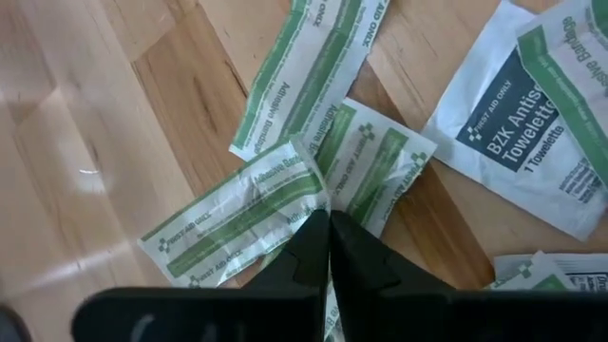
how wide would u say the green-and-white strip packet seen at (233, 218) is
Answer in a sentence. The green-and-white strip packet seen at (233, 218) has a width of 3.3 cm.
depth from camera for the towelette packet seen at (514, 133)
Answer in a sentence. From the viewpoint of this photo, the towelette packet seen at (514, 133) is 9.1 cm away.
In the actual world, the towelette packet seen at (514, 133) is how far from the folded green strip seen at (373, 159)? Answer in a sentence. The straight-line distance between the towelette packet seen at (514, 133) and the folded green strip is 4.2 cm.
